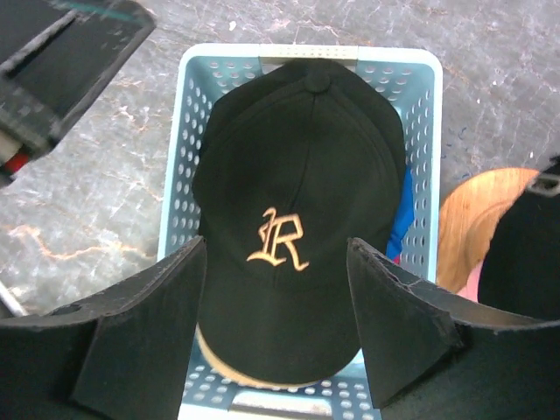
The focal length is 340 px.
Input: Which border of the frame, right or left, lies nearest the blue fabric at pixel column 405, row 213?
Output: Right
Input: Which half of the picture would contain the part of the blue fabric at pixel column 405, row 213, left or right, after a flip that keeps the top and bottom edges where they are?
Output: Left
